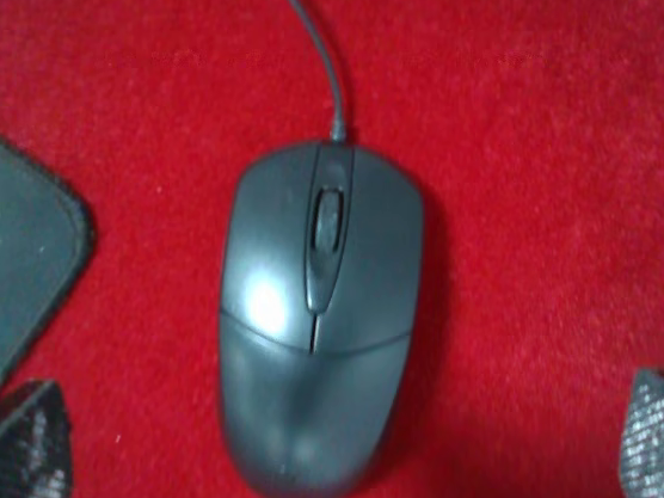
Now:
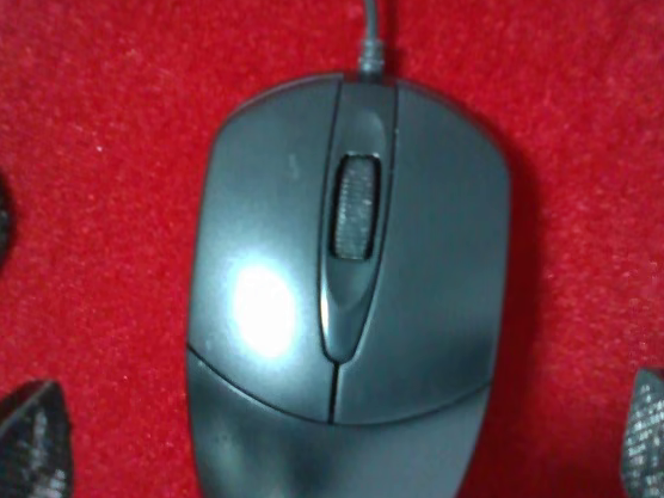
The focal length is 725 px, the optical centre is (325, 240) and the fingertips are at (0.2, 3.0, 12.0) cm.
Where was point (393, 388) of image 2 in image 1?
[351, 329]
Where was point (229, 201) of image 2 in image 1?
[249, 217]
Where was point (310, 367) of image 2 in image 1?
[298, 317]
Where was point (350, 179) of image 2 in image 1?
[324, 203]
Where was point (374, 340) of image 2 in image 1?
[339, 300]
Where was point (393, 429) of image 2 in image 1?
[350, 357]
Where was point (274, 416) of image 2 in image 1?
[275, 351]
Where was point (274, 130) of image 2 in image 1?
[276, 174]
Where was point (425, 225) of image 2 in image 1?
[371, 231]
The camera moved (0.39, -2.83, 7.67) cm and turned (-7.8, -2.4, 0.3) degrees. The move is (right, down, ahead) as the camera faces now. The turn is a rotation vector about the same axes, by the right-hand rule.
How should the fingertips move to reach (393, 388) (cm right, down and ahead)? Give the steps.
In image 1: (351, 329)
Lens distortion: small
With the camera's turn undone = (351, 329) rotated by (7.8, 2.4, -0.3) degrees = (381, 230)
Shift in y = 230 - 388 = -158 px
Pixels from centre = 230 - 240 = -10 px
Depth = (focal length * move down - pixels from centre * move ahead) / shift = (725 * (-2.83) - (-10) * 7.67) / (-158) = (-2051.75 - (-76.7)) / (-158) = -1975.05 / (-158) = 12.5 cm
Right of the camera = (x - centre x) * depth / focal length = (393 - 325) * 12.5 / 725 = 1.2 cm
Down from the camera = (y - centre y) * depth / focal length = (388 - 240) * 12.5 / 725 = 2.6 cm
From the fingertips = (right, down, depth) - fingertips = (1.2, 2.6, 12.5) - (0.2, 3.0, 12.0) = (1.0, -0.4, 0.5) cm
Is that point where the fingertips would close? maybe
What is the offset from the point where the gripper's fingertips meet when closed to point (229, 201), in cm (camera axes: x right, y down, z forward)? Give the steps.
In image 1: (249, 217)
Lens distortion: small
With the camera's turn undone = (249, 217) rotated by (7.8, 2.4, -0.3) degrees = (278, 118)
Shift in y = 118 - 201 = -83 px
Pixels from centre = 118 - 240 = -122 px
Depth = (focal length * move down - pixels from centre * move ahead) / shift = (725 * (-2.83) - (-122) * 7.67) / (-83) = (-2051.75 - (-935.74)) / (-83) = -1116.01 / (-83) = 13.4 cm
Right of the camera = (x - centre x) * depth / focal length = (229 - 325) * 13.4 / 725 = -1.8 cm
Down from the camera = (y - centre y) * depth / focal length = (201 - 240) * 13.4 / 725 = -0.7 cm
From the fingertips = (right, down, depth) - fingertips = (-1.8, -0.7, 13.4) - (0.2, 3.0, 12.0) = (-2.0, -3.7, 1.4) cm
Is that point where the fingertips would close? no
